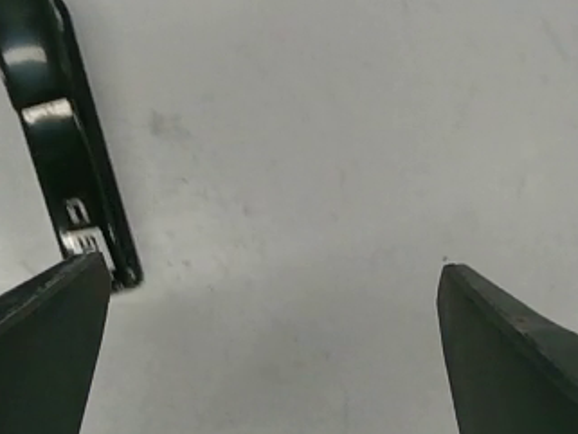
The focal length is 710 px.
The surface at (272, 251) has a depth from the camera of 0.345 m.
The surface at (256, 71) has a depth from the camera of 0.353 m.
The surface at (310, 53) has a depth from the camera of 0.358 m.
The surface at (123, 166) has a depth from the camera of 0.337 m.
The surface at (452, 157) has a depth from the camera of 0.365 m.
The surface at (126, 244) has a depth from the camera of 0.315 m.
